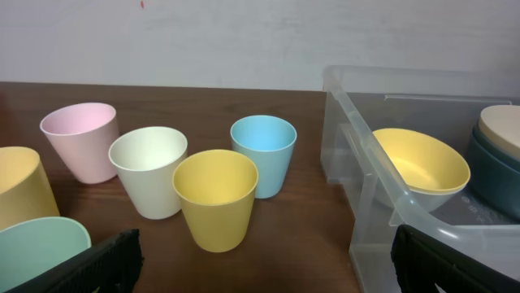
Can you tell how far the dark blue bowl located at (493, 183) is from the camera? [centimeters] Leave out the unit. Answer: 30.8
Can you tell how far the container located at (428, 102) is from the camera? [centimeters] Leave out the unit. Answer: 36.6
The container located at (428, 102), left or right of the fingertips, and how much? [centimeters] Answer: right: 23.3
Determine if the dark blue bowl located at (493, 183) is positioned left of the end effector. Reply YES or NO. Answer: NO
